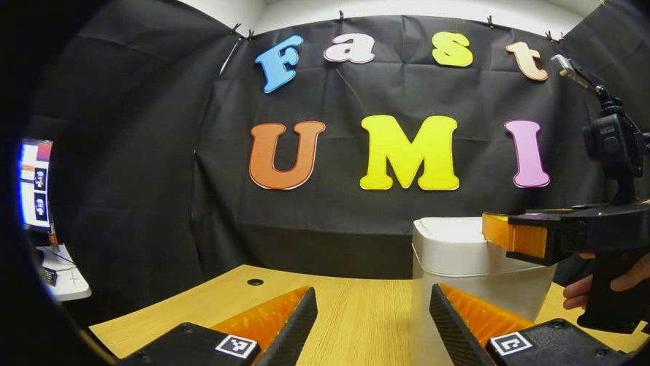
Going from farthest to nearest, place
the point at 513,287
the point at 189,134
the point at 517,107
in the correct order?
the point at 189,134, the point at 517,107, the point at 513,287

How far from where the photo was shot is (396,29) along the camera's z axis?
881 millimetres

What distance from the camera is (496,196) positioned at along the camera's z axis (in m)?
0.674

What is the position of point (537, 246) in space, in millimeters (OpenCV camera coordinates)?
(167, 58, 122)

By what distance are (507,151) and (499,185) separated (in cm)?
15.9

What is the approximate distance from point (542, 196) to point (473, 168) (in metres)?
0.318

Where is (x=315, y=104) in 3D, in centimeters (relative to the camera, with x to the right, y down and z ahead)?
(-5.2, -36.7, 91.6)

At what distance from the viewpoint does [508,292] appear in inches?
6.75

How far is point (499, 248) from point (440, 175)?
0.625 m

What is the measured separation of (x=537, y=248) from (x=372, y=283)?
0.632m

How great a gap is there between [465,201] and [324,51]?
3.185 ft

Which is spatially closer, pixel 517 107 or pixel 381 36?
pixel 517 107

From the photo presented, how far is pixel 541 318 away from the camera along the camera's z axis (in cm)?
26.3

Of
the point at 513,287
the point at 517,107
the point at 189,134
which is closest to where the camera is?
the point at 513,287

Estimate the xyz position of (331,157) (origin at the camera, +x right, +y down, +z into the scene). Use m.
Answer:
(0.021, -0.107, 0.857)

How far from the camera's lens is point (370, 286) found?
65.2 centimetres

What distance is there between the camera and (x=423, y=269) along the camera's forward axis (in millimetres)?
233

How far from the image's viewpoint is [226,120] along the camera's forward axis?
0.956 meters

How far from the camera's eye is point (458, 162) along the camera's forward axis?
0.741 m

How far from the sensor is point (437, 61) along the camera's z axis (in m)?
0.819

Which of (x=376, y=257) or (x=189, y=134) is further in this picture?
(x=189, y=134)

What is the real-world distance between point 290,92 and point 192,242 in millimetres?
839

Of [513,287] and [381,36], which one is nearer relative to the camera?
[513,287]
